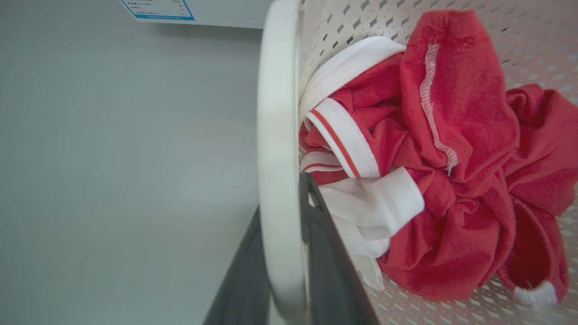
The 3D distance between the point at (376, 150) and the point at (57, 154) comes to 350 mm.
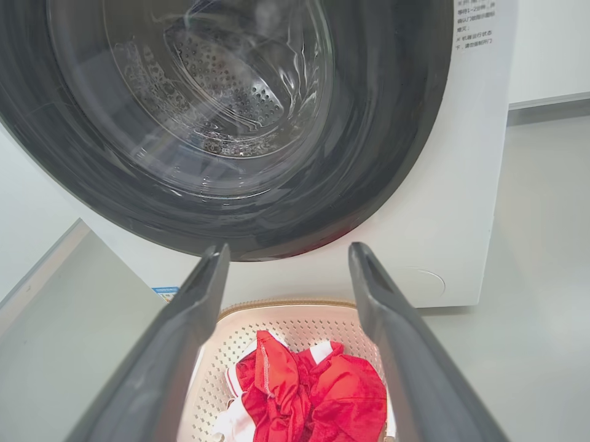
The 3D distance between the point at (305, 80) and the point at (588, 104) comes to 1051 mm.
